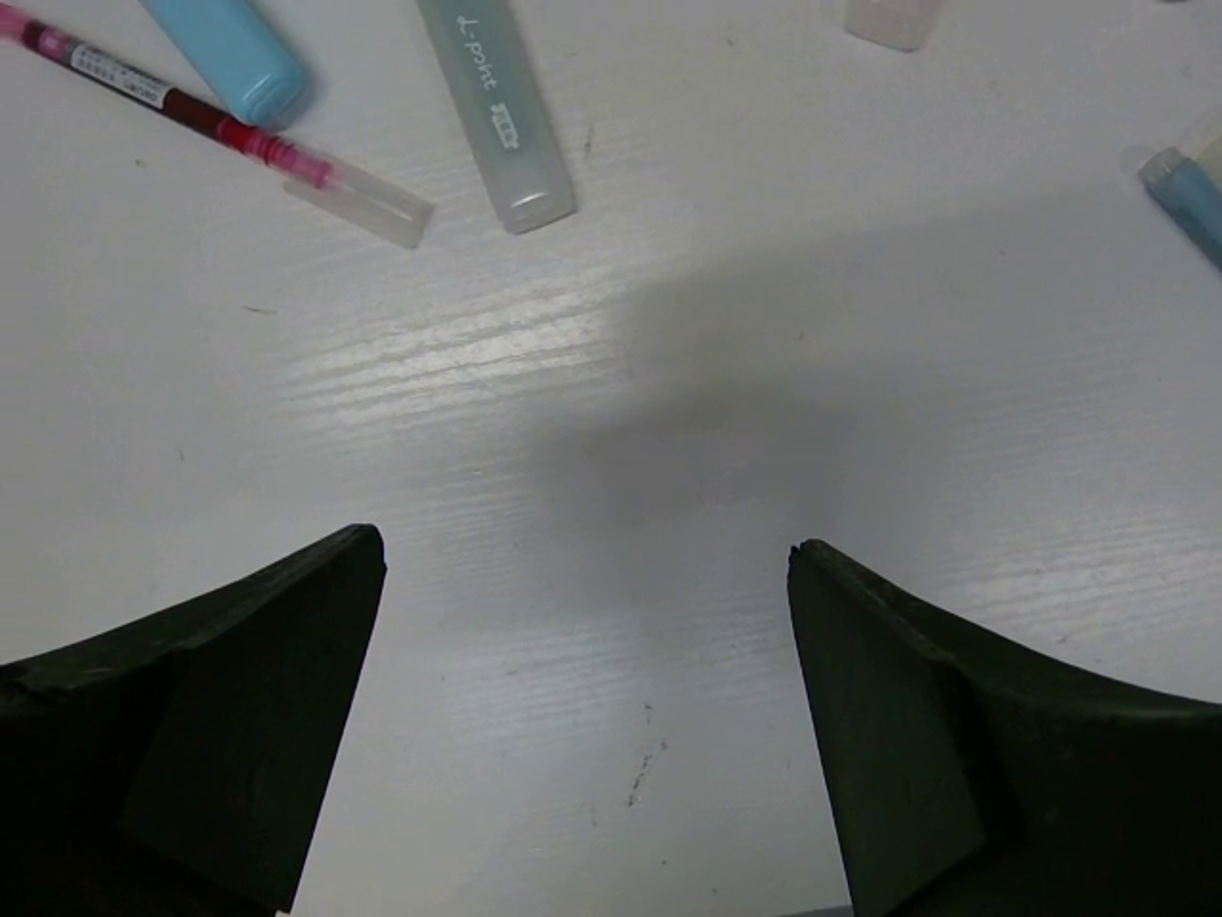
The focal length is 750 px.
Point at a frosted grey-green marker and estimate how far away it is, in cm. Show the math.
Pixel: (478, 39)
Edges: (463, 120), (538, 92)
Size in the image = √((538 - 463)² + (120 - 92)²) = 80 px
Real size ≈ 2.4 cm
Distance = focal length · real size / size in the image = 750 · 2.4 / 80 = 22.5 cm
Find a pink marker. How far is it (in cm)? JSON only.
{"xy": [329, 182], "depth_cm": 22.9}
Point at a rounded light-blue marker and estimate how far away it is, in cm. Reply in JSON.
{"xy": [256, 77], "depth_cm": 20.9}
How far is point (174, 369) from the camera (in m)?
0.242
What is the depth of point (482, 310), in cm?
23.5
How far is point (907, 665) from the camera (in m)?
0.090
